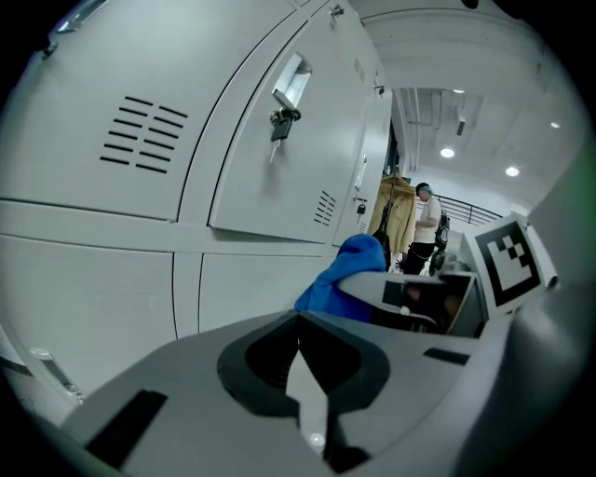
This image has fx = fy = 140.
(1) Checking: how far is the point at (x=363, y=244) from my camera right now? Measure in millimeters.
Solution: 134 mm.
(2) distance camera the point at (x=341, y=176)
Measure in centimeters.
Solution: 30.6 cm.
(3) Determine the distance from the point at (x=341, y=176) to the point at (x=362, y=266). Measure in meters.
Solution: 0.253 m.
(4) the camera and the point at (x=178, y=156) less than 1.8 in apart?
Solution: Nope.
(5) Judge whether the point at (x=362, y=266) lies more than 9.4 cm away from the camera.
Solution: Yep.
